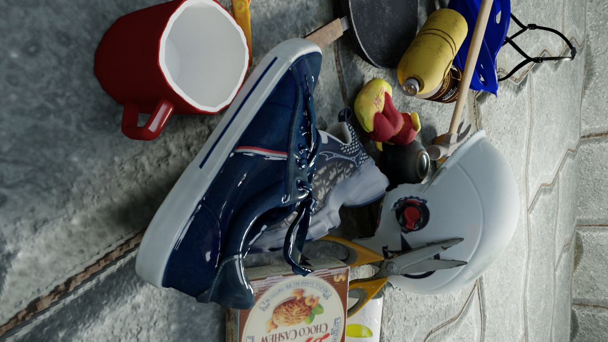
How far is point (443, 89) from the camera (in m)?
0.746
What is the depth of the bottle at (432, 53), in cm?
67.3
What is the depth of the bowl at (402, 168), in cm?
74.7
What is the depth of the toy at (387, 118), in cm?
67.1
